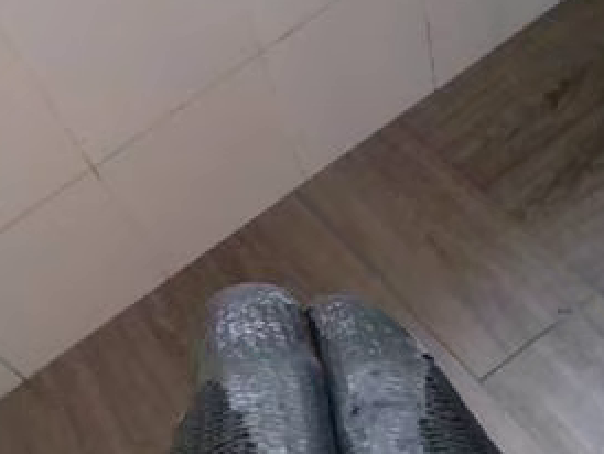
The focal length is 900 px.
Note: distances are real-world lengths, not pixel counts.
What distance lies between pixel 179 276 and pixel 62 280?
0.482 feet

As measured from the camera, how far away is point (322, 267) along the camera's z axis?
3.192 feet

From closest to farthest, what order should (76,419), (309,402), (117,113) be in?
1. (309,402)
2. (117,113)
3. (76,419)

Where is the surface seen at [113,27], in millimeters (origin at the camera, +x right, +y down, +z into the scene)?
(-157, -167, 742)

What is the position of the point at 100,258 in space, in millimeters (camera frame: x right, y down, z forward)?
(-208, 33, 916)

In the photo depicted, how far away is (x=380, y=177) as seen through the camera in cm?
102.5

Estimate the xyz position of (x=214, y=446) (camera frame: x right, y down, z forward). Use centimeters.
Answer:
(-0.6, 1.5, 6.1)

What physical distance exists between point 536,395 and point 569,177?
0.254 m

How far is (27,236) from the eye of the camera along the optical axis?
2.747 feet

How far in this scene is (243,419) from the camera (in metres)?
0.063

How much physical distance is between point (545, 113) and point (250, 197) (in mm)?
344

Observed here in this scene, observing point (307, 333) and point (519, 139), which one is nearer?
point (307, 333)

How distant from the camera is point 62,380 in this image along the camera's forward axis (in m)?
0.965

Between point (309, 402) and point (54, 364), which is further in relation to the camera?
point (54, 364)

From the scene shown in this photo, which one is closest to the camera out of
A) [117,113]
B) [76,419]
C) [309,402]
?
[309,402]

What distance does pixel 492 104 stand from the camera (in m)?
1.046

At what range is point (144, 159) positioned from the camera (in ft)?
2.824

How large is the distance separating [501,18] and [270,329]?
1043mm

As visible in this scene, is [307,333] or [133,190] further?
[133,190]

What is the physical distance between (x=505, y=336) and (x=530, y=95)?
1.012 feet

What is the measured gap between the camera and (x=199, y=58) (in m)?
0.822

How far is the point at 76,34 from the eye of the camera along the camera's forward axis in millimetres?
723

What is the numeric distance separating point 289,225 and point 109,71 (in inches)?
12.53
